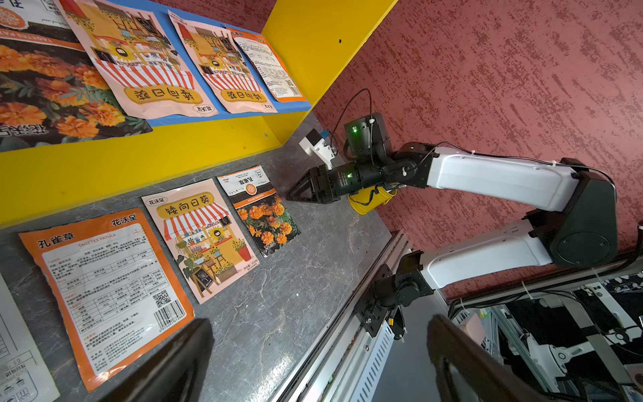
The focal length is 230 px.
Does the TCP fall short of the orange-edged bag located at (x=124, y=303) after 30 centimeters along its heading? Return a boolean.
false
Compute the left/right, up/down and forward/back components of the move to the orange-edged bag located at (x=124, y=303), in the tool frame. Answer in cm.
The fingertips will meet the orange-edged bag located at (x=124, y=303) after a gripper-frame move of 23.3 centimeters left, 13.8 centimeters down and 12.6 centimeters forward.
